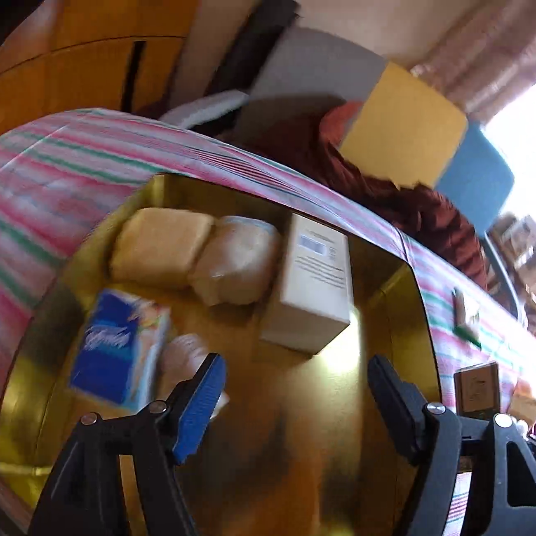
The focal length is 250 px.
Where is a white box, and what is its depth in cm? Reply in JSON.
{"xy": [309, 306], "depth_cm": 15.7}
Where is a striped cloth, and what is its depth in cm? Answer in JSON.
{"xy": [103, 164], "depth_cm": 23.7}
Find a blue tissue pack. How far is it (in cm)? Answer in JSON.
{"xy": [126, 328], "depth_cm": 13.0}
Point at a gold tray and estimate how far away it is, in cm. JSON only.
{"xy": [297, 454], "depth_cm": 15.0}
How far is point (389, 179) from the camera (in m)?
0.760
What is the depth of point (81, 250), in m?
0.121
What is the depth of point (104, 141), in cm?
26.4
